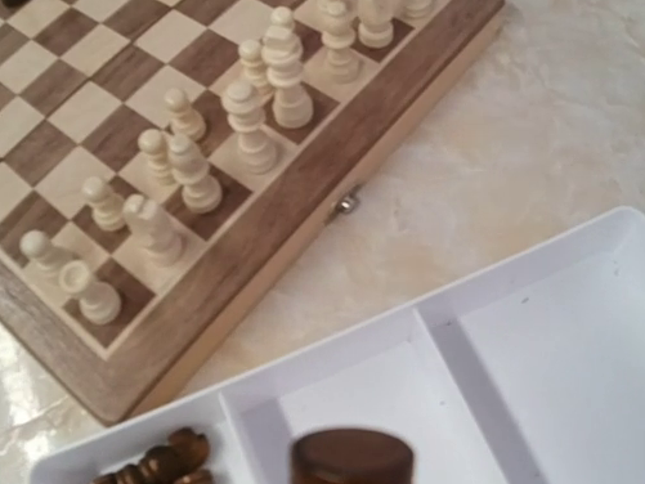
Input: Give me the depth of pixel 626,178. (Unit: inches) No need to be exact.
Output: 12
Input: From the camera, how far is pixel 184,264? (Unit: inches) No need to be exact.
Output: 11
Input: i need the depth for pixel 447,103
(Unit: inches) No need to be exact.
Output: 13
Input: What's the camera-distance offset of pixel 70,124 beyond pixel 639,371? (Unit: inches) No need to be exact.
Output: 2
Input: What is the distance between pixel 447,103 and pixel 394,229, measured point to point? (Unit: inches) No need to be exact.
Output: 3
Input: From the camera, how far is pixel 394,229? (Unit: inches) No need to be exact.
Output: 12
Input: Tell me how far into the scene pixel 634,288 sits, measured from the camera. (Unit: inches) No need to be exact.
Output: 11
